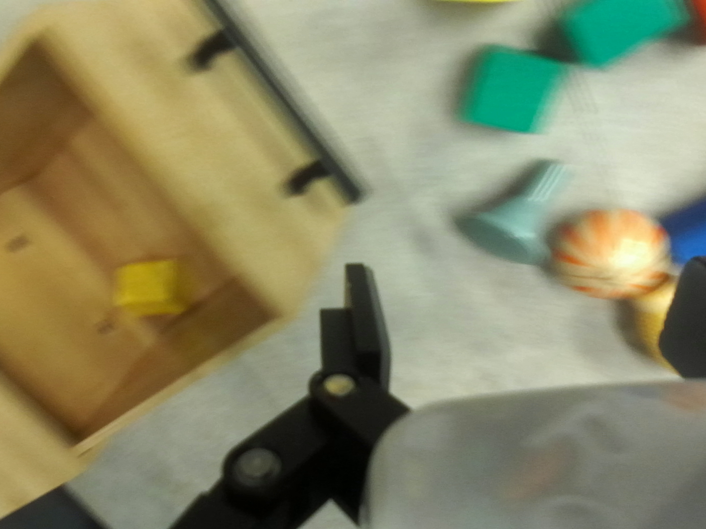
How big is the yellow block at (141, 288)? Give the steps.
Actual size ≈ 5.3 cm
Endpoints: (114, 290), (192, 286)
Size in pixels = sqrt((192 - 114)^2 + (290 - 286)^2) = 78 px
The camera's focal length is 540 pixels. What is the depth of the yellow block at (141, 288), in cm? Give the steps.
Distance from the camera = focal length * actual size / size in pixels = 540 * 5.3 / 78 = 36.7 cm
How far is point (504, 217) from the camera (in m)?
0.30
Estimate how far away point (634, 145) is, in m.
0.30
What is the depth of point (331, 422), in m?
0.10
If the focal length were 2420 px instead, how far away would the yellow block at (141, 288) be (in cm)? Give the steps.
Distance from the camera = focal length * actual size / size in pixels = 2420 * 5.3 / 78 = 164.4 cm
